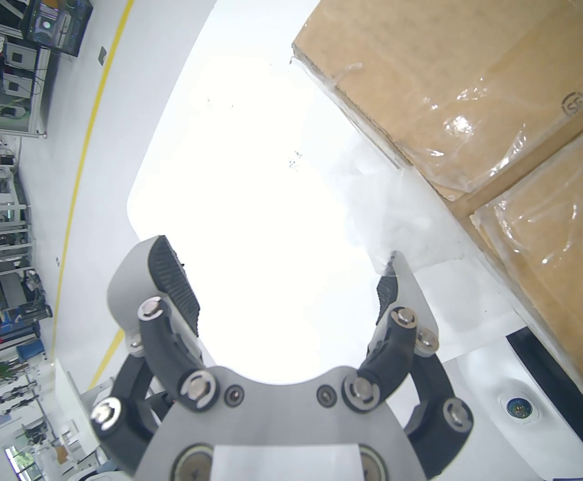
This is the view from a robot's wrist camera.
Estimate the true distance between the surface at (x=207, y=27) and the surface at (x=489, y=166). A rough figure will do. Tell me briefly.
Roughly 17 inches in a straight line.
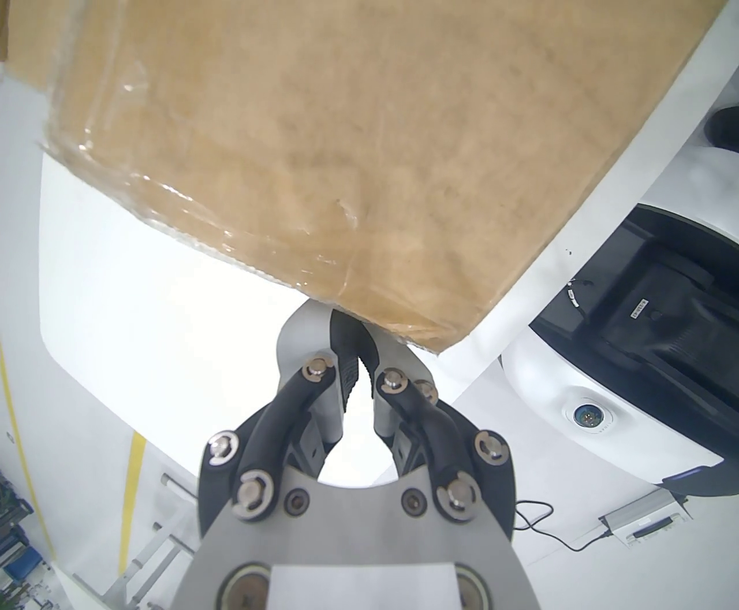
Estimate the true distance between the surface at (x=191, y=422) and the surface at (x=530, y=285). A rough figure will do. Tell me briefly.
Roughly 19 inches in a straight line.
